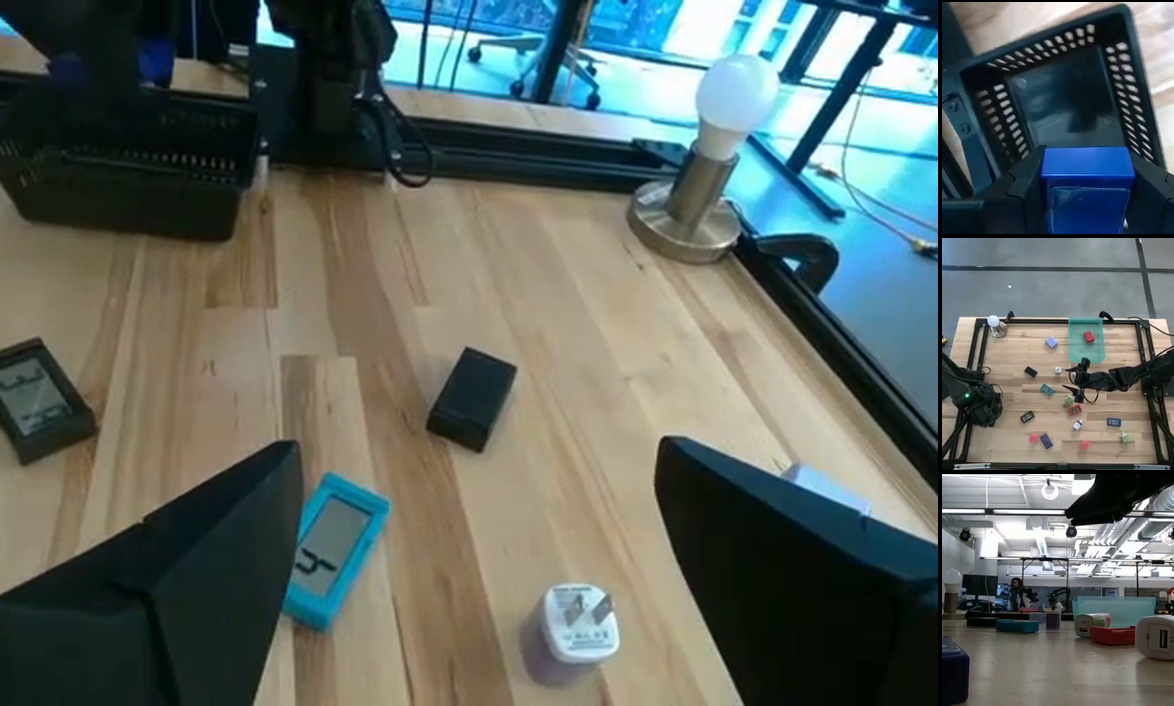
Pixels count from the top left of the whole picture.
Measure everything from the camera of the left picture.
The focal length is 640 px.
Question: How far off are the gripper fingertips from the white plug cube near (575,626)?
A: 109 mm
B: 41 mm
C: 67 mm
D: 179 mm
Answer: D

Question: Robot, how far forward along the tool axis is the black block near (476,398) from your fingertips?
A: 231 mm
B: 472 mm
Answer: A

